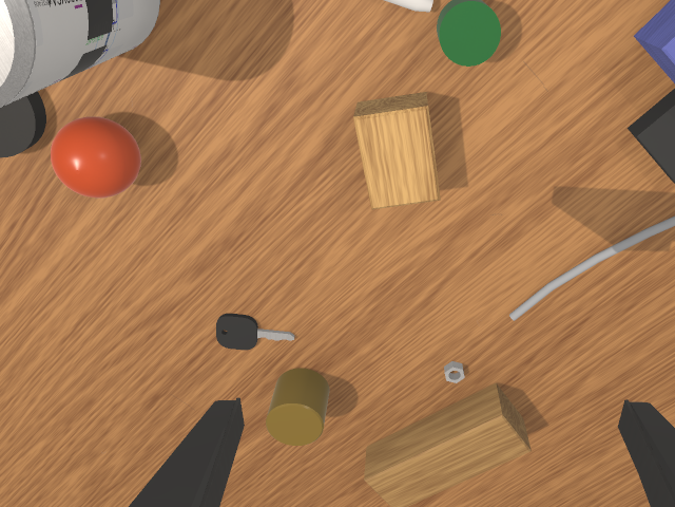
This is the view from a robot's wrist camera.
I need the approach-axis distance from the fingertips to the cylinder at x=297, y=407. Only counting the approach direction, the cylinder at x=297, y=407 is forward of the fingertip plane by 6.9 in.
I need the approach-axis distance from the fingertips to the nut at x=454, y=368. Only counting the approach direction, the nut at x=454, y=368 is forward of the fingertip plane by 8.1 in.
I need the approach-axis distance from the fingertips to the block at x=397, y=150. Only counting the approach direction, the block at x=397, y=150 is forward of the fingertip plane by 7.1 in.
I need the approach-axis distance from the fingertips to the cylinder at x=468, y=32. Only counting the approach direction, the cylinder at x=468, y=32 is forward of the fingertip plane by 7.4 in.
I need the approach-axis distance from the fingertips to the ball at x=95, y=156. Only counting the approach direction, the ball at x=95, y=156 is forward of the fingertip plane by 6.9 in.
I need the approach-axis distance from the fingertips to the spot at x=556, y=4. Only counting the approach direction, the spot at x=556, y=4 is forward of the fingertip plane by 8.4 in.
